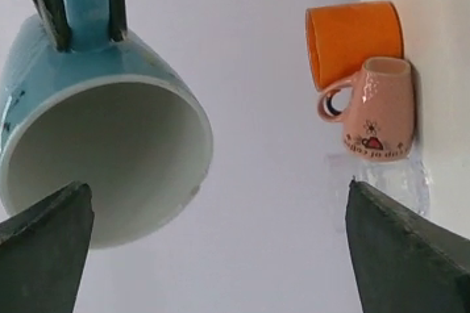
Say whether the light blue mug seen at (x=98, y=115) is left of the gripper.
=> Yep.
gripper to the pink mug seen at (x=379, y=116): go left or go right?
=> Right.
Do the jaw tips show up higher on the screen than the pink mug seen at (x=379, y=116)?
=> Nope.
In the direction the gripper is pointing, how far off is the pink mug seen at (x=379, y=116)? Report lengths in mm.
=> 238mm.
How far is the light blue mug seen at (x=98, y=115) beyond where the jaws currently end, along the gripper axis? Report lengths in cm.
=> 6.3cm.
